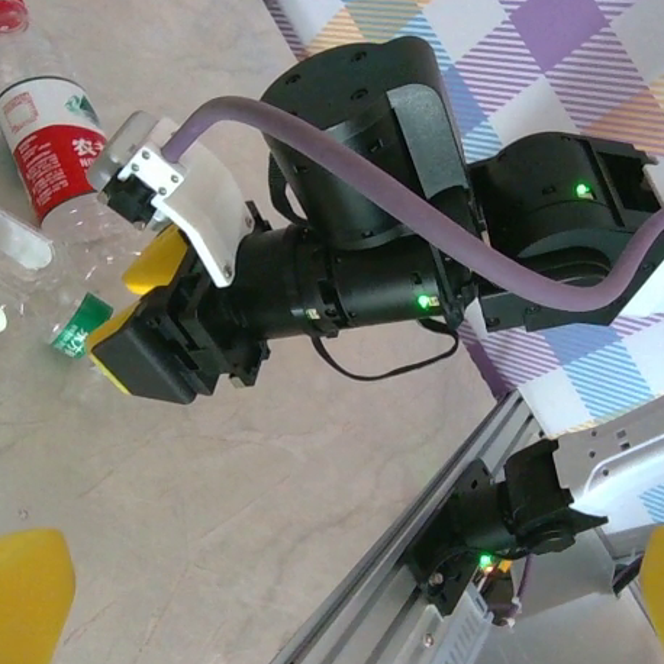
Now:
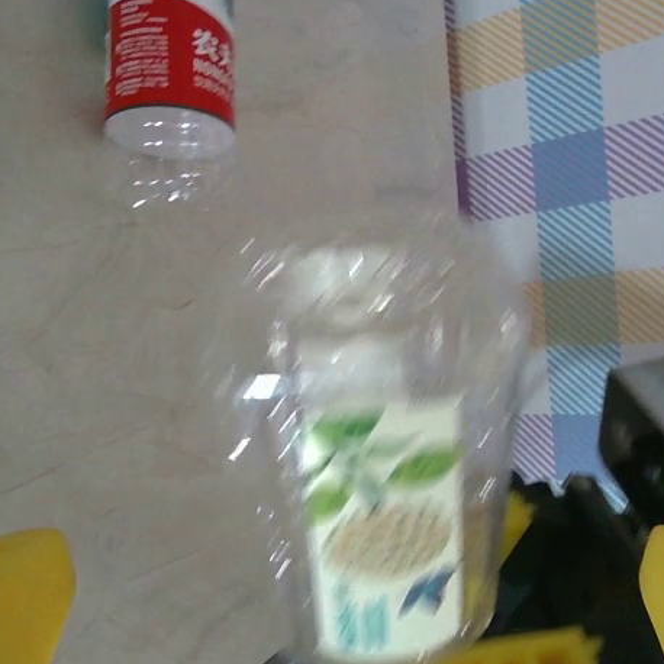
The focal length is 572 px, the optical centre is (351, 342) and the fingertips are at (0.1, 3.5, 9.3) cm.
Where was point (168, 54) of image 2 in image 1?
[60, 164]
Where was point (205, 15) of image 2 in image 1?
[75, 129]
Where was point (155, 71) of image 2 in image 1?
[57, 179]
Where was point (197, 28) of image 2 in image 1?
[73, 139]
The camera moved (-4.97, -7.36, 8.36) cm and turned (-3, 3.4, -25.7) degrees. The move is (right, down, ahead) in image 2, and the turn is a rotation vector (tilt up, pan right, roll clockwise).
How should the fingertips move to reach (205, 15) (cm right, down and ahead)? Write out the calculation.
In image 1: (75, 129)
Lens distortion: small
Without the rotation = (75, 129) rotated by (3, -3.4, 25.7) degrees = (160, -24)
Disparity in x = 160 − 205 = -45 px
Pixels from centre = 160 − 351 = -191 px
Depth = (focal length × move right − pixels from centre × move ahead) ÷ disparity = (572 × (-4.97) − (-191) × 8.36) ÷ (-45) = (-2842.84 − (-1596.76)) ÷ (-45) = -1246.08 ÷ (-45) = 27.7 cm
Right of the camera ≈ -7.1 cm
Down from the camera ≈ -16.1 cm
From the fingertips = (right, down, depth) − fingertips = (-7.1, -16.1, 27.7) − (0.1, 3.5, 9.3) = (-7.2, -19.6, 18.4) cm
If I closed now, would that point be between the fingertips? no
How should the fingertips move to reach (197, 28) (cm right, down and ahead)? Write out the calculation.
In image 1: (73, 139)
Lens distortion: small
Without the rotation = (73, 139) rotated by (3, -3.4, 25.7) degrees = (153, -15)
Disparity in x = 153 − 197 = -44 px
Pixels from centre = 153 − 351 = -198 px
Depth = (focal length × move right − pixels from centre × move ahead) ÷ disparity = (572 × (-4.97) − (-198) × 8.36) ÷ (-44) = (-2842.84 − (-1655.28)) ÷ (-44) = -1187.56 ÷ (-44) = 27.0 cm
Right of the camera ≈ -7.4 cm
Down from the camera ≈ -15.0 cm
From the fingertips = (right, down, depth) − fingertips = (-7.4, -15.0, 27.0) − (0.1, 3.5, 9.3) = (-7.5, -18.5, 17.7) cm
If I closed now, would that point be between the fingertips? no
